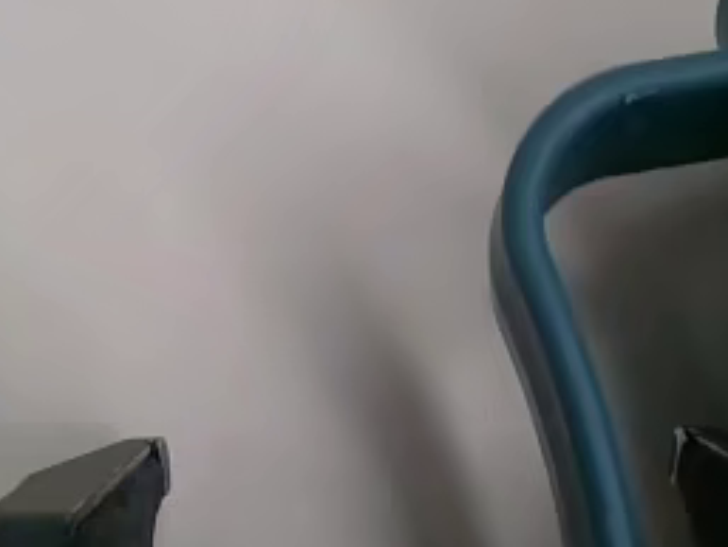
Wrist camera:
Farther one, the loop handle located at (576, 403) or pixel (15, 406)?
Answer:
Pixel (15, 406).
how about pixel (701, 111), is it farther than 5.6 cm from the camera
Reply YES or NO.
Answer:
YES.
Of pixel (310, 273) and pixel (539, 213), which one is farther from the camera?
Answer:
Pixel (310, 273).
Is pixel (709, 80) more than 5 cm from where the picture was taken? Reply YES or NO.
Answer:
YES.
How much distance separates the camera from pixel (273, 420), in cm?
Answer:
11.2 cm.
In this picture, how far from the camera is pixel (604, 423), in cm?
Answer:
7.6 cm.
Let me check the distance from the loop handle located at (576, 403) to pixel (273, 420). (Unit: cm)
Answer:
4.3 cm.
